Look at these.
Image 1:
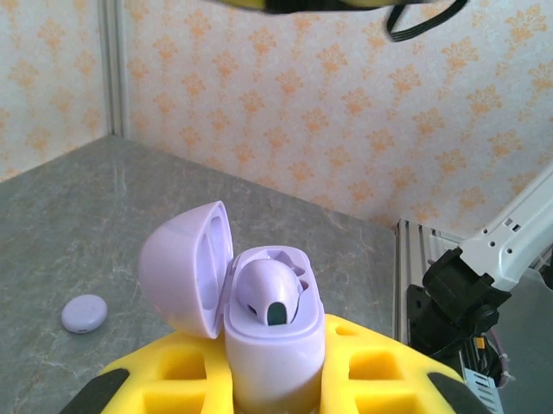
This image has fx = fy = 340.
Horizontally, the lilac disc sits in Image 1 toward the left.
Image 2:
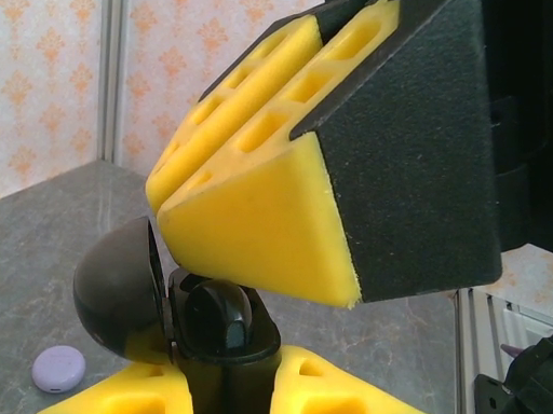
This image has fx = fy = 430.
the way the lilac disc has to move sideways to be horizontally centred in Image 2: right.
